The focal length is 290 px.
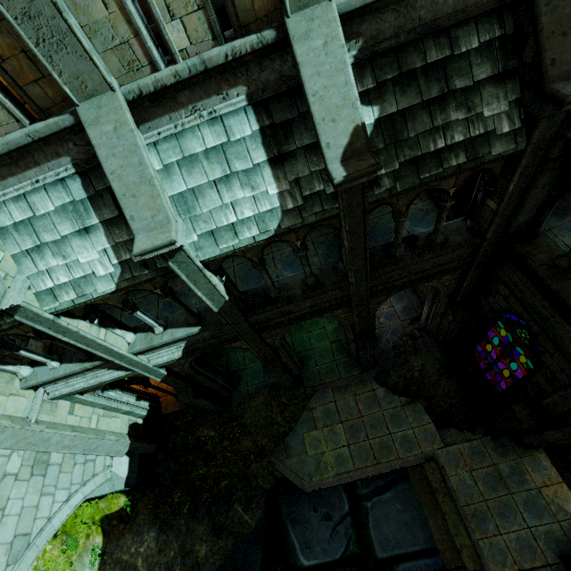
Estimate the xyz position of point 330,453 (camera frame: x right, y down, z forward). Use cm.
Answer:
(167, 622, 1055)

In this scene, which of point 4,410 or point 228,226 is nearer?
point 228,226

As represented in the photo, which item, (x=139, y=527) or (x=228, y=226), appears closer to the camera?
(x=228, y=226)

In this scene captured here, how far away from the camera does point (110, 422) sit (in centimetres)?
1041

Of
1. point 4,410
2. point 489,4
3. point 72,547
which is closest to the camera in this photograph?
point 489,4

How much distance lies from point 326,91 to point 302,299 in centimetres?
439

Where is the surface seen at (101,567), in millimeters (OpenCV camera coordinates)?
(-6685, 10246, 10359)

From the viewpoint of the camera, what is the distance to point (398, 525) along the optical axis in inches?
367

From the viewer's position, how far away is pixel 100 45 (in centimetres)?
385

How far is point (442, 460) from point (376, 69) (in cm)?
1138

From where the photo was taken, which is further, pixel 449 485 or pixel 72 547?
pixel 72 547

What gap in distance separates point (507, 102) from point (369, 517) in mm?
11878

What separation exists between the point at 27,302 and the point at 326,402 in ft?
32.9

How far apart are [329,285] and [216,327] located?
10.3ft

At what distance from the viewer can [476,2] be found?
14.1ft

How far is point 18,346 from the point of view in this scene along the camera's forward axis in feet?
22.9

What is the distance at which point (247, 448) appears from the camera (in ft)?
37.0

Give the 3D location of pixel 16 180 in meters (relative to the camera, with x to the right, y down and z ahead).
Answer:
(-4.67, -1.82, 4.95)

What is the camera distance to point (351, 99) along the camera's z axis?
4047 millimetres

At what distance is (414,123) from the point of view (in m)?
4.67

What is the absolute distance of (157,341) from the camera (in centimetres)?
743

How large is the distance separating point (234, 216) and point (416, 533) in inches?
441

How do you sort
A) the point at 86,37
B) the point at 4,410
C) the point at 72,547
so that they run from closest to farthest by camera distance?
the point at 86,37 < the point at 4,410 < the point at 72,547
